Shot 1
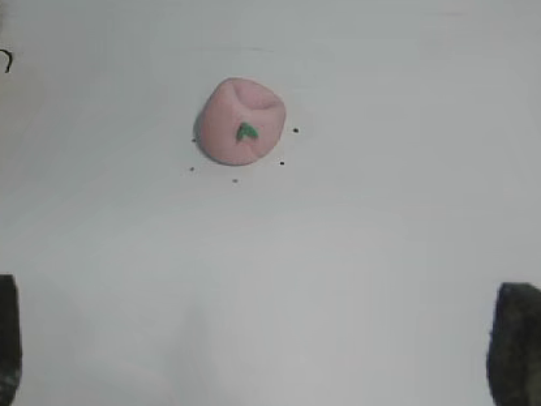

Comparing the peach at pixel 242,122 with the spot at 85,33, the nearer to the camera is the peach at pixel 242,122.
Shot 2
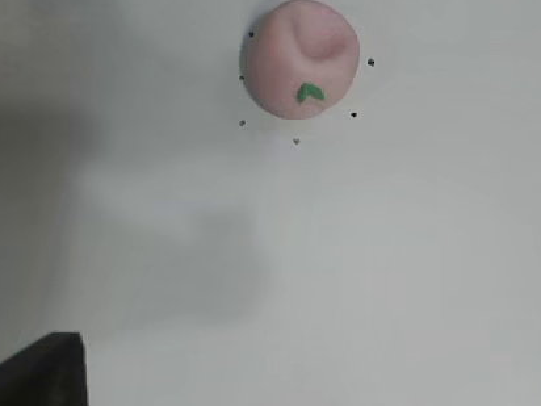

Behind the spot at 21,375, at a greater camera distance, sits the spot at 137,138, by 31.4 cm.
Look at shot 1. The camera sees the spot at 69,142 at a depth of 49.9 cm.
